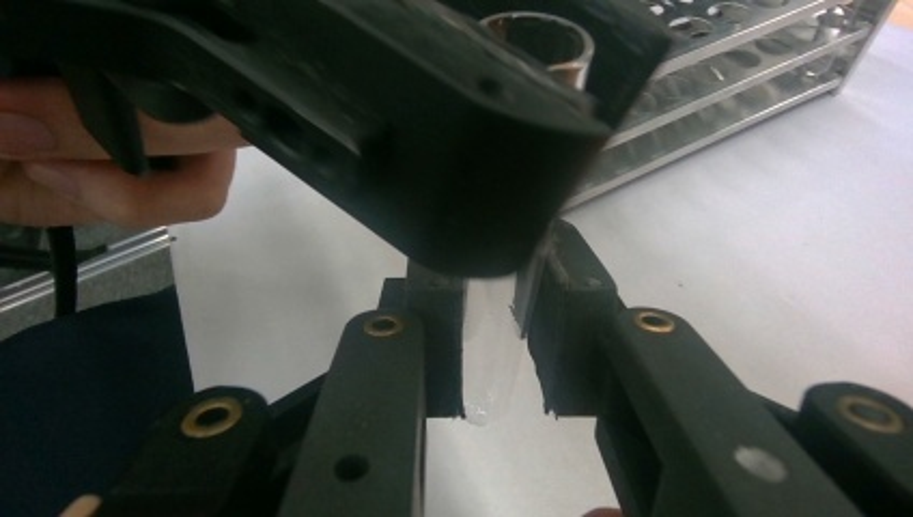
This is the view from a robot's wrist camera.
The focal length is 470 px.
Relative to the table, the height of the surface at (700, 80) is 4.5 centimetres.
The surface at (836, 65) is 2.1 centimetres above the table.
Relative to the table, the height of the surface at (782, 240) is 0.0 centimetres.
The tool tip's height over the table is 9.1 centimetres.
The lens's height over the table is 18.4 centimetres.
